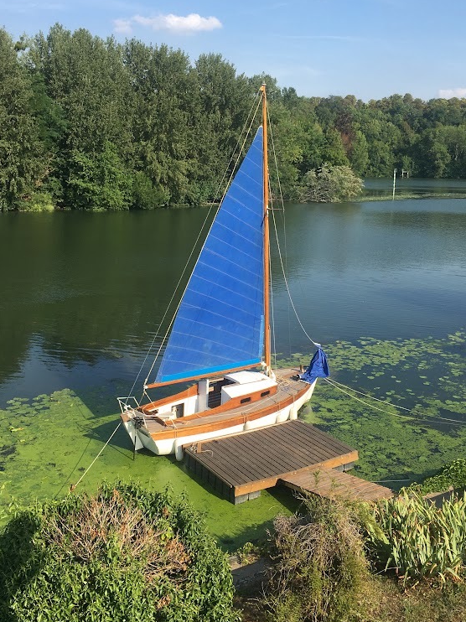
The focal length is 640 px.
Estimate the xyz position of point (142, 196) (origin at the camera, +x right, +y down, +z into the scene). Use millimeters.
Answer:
(-9083, -11442, 63427)

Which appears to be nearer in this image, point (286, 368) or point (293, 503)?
point (293, 503)

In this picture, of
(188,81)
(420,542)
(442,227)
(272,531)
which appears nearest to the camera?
(420,542)

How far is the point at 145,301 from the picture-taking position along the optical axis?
2868cm

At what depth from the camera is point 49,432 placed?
53.5 ft

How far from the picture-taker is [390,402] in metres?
18.4

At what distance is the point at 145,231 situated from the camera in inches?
1940

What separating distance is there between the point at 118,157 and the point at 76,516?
60.2 m

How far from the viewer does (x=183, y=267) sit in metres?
35.1

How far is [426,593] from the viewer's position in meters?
8.54

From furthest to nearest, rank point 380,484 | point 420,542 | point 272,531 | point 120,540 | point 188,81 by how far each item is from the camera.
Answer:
1. point 188,81
2. point 380,484
3. point 272,531
4. point 420,542
5. point 120,540

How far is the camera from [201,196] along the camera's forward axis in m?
69.6

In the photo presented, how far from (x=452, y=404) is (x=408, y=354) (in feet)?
14.2

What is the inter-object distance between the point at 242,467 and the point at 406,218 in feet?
173

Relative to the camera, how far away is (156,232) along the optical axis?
48958 millimetres

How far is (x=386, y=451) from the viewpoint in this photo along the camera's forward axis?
15.7 m

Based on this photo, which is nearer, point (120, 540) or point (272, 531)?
point (120, 540)

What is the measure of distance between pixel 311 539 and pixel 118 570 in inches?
123

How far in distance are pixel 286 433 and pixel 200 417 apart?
2.14 metres

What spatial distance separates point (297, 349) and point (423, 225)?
3789cm

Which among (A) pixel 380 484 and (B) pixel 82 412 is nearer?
(A) pixel 380 484

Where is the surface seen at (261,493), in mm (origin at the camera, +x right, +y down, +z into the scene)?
(595, 3837, 13697)

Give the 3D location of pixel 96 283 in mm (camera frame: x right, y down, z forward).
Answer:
(-6760, -1366, 31782)
